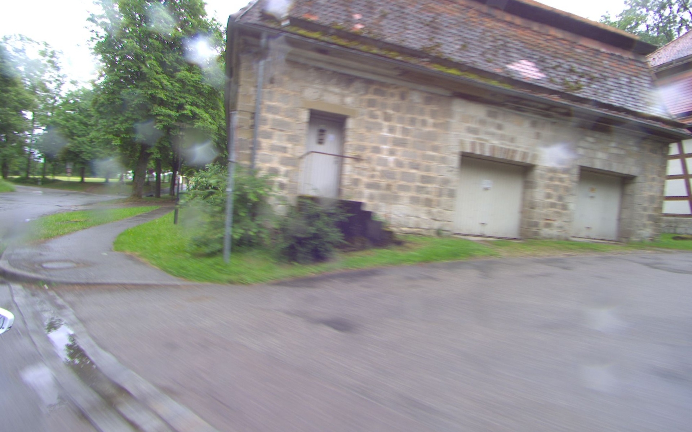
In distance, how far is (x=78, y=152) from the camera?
51.2 m

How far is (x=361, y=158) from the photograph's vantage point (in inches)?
351

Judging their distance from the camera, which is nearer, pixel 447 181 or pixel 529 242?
pixel 447 181

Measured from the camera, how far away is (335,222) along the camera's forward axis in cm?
741

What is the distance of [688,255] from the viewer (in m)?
9.23

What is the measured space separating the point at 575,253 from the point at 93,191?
203 ft

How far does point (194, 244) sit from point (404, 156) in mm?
5624

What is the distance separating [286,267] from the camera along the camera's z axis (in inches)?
261

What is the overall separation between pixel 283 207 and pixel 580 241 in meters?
9.10

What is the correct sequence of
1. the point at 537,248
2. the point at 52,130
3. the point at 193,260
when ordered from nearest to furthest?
the point at 193,260 → the point at 537,248 → the point at 52,130

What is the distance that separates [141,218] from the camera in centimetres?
1476

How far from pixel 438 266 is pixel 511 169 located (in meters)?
5.79

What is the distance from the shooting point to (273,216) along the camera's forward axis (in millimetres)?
7905

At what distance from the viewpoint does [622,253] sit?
943 centimetres

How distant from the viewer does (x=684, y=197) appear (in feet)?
51.8

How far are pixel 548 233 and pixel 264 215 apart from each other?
8607 mm

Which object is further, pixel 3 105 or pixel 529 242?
pixel 3 105

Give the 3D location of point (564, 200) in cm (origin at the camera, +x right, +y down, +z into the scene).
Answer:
(673, -75, 1105)

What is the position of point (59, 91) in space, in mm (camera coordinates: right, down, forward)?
(-45394, -20316, 56087)

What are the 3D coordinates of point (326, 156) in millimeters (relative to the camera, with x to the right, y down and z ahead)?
(-540, -1694, 9066)

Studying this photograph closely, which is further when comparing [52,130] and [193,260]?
[52,130]

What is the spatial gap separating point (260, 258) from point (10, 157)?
244 ft

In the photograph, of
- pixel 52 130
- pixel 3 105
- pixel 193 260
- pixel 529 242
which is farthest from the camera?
pixel 52 130
